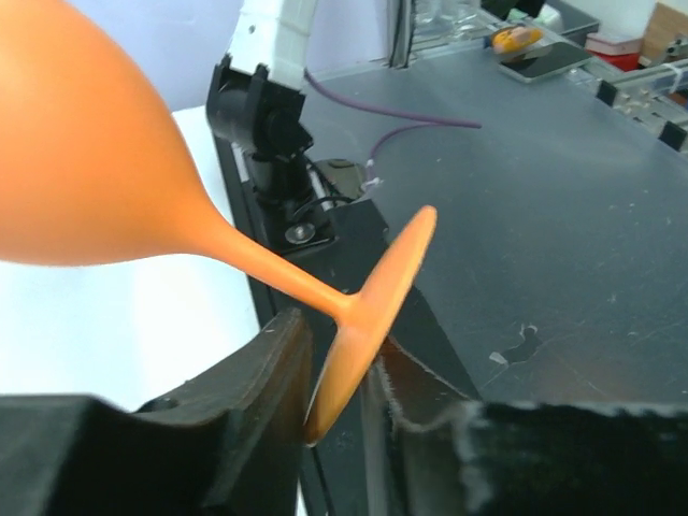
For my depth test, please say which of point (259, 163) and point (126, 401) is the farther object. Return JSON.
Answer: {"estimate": "point (259, 163)"}
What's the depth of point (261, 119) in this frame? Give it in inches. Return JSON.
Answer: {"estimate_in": 16.6}
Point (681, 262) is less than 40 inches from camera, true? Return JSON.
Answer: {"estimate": true}
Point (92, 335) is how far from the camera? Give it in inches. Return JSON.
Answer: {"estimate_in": 16.9}
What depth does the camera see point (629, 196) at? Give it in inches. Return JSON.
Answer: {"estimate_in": 20.0}
